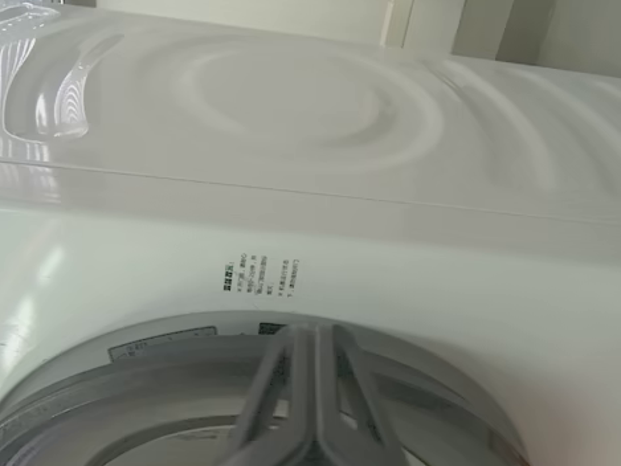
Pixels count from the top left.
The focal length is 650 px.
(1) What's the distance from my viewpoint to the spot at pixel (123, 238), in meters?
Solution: About 0.411m.
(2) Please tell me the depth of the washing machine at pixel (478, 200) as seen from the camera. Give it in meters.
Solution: Approximately 0.480m.
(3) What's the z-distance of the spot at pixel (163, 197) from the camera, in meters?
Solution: About 0.424m from the camera.
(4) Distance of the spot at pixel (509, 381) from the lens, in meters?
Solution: Approximately 0.483m.
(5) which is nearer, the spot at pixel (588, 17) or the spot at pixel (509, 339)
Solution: The spot at pixel (509, 339).
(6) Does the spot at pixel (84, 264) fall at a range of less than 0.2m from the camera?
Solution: No.
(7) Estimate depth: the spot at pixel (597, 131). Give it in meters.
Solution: I'd estimate 0.653m.
